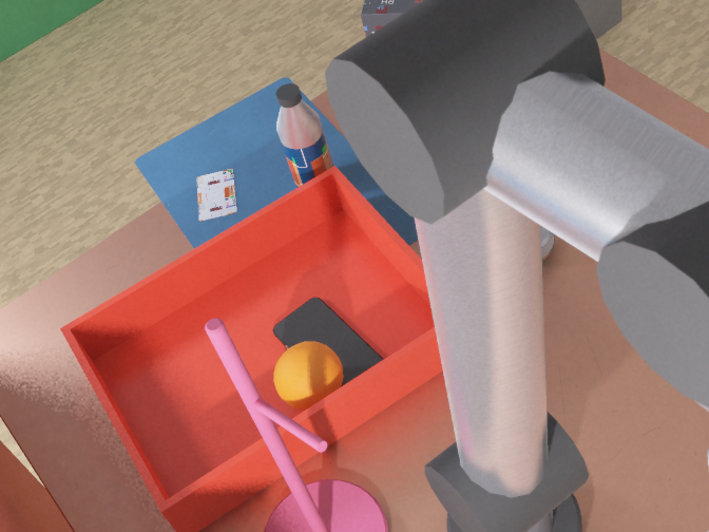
Range to the bottle at (301, 136) in metres? Leave out the unit. 1.3
Please tell me the depth of the point at (548, 403) as seen from the camera. [metres] Leave out the unit. 1.2
Compute the norm of the vector from the point at (548, 403) to the bottle at (301, 136). [metres] Leave out the unit. 0.5
